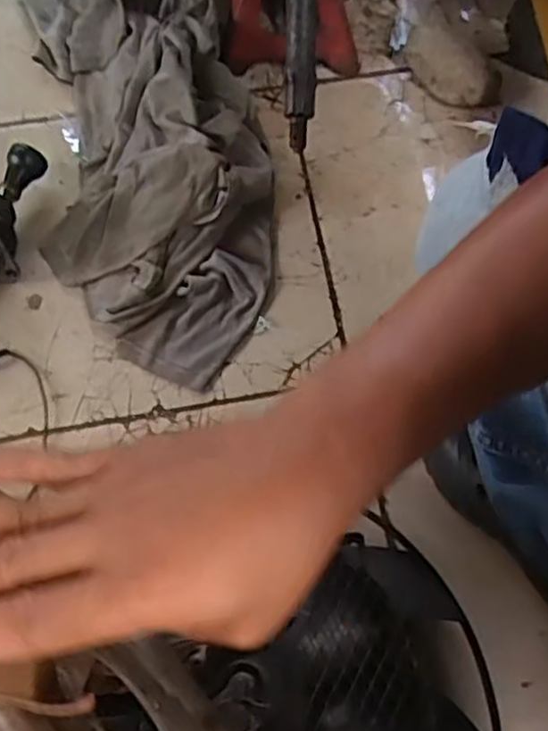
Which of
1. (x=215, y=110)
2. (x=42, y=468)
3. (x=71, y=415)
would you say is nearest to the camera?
(x=42, y=468)

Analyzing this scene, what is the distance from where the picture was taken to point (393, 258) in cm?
79.2

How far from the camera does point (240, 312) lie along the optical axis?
778 mm

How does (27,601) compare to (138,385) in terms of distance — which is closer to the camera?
(27,601)

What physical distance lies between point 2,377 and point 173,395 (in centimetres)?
17.9

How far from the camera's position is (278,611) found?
271mm

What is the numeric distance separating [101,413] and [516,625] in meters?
0.459

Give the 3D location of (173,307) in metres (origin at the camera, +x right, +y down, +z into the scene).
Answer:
(-0.108, -0.062, 0.777)

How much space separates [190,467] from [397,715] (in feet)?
1.189

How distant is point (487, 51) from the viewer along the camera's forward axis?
88.0 centimetres

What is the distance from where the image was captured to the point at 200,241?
792mm

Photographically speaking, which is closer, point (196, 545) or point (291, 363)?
point (196, 545)

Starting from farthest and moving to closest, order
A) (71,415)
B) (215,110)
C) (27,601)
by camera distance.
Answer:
(215,110)
(71,415)
(27,601)

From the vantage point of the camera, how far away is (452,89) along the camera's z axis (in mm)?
843

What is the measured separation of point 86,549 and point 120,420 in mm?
495

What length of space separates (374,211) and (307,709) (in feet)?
1.768

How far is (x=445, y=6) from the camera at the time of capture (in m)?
0.916

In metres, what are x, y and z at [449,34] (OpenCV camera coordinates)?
(0.213, -0.401, 0.865)

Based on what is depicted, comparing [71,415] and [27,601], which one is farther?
[71,415]

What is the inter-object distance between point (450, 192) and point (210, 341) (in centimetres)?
42.0

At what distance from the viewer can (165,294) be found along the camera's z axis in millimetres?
776

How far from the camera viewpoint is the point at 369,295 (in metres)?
0.783

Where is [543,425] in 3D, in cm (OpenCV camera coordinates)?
(14.6, 3.2, 37.5)
